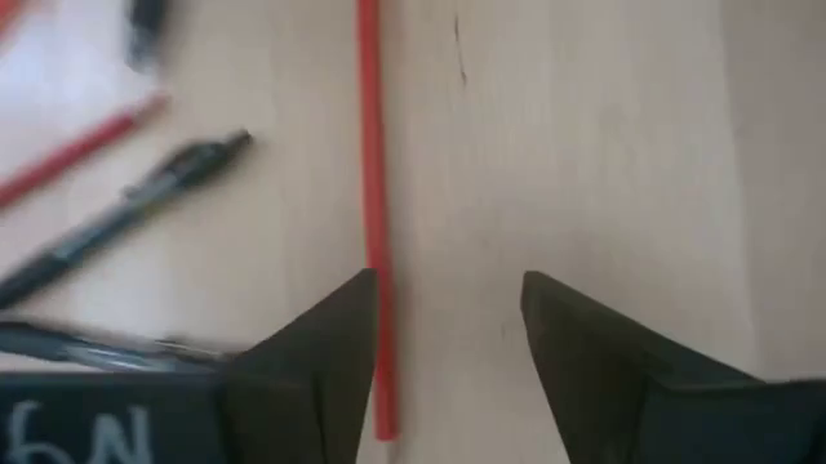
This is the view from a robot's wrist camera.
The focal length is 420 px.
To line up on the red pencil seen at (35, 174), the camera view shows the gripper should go up.
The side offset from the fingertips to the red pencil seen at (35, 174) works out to 0.162 meters to the left.
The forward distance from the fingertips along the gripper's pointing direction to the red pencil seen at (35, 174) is 0.068 meters.
